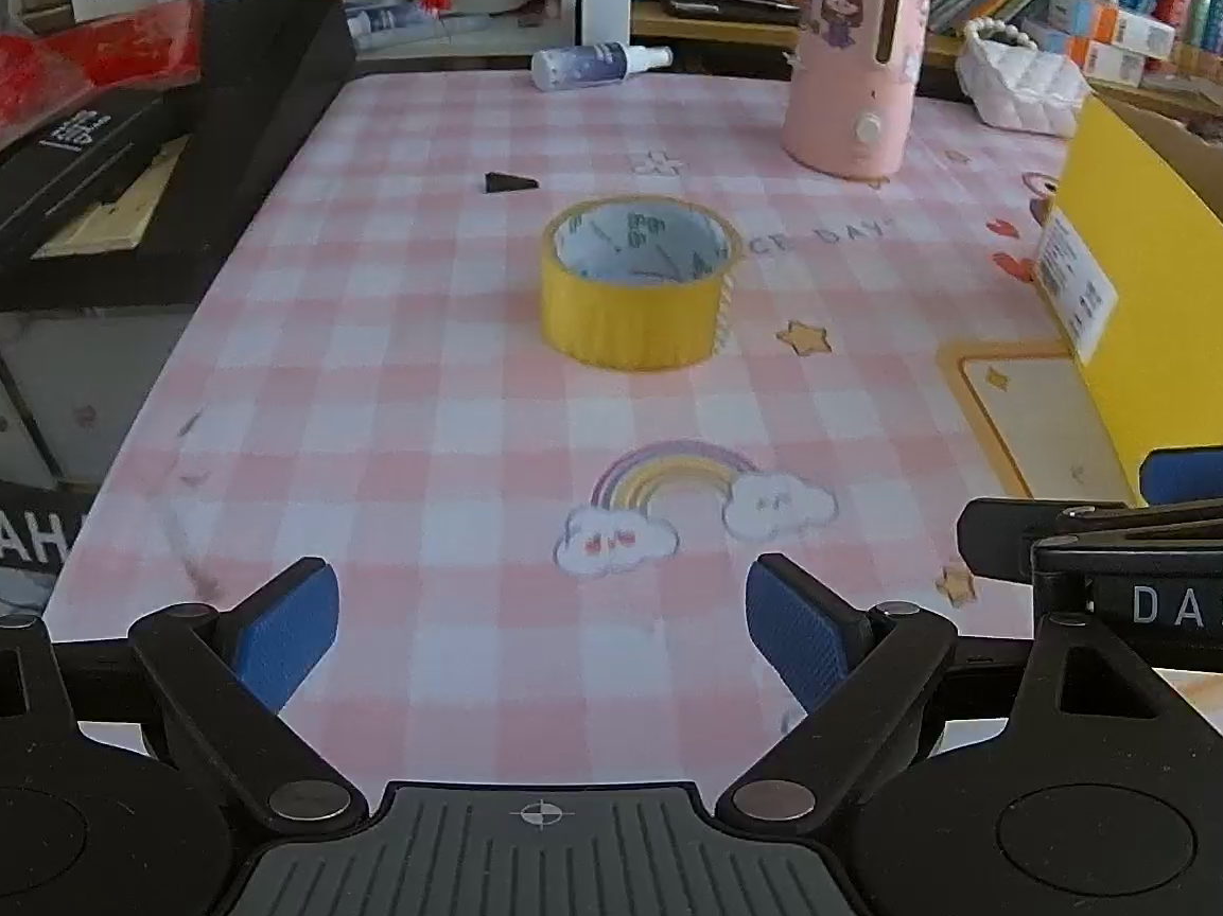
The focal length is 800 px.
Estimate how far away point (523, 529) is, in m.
0.270
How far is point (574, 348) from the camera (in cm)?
33.6
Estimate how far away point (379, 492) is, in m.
0.282
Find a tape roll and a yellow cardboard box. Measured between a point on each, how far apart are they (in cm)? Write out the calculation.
Tape roll: pixel (609, 256), depth ≈ 37.8 cm
Yellow cardboard box: pixel (1169, 236), depth ≈ 25.7 cm
Gap in the image plane ≈ 23.5 cm
Depth gap = 37.8 - 25.7 = 12.1 cm
Total distance = √(gap in the image plane² + depth gap²) = √(23.5² + 12.1²) = 26.4 cm
